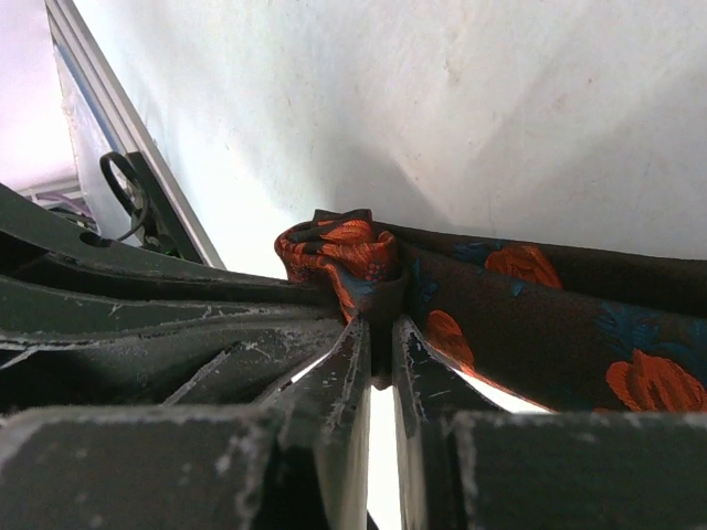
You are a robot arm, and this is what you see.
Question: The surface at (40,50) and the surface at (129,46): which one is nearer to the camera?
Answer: the surface at (129,46)

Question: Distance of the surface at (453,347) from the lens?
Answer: roughly 129 mm

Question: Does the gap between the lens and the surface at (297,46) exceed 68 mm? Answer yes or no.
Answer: yes

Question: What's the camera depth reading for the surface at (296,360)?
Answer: roughly 149 mm

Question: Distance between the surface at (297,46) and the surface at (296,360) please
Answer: roughly 108 mm

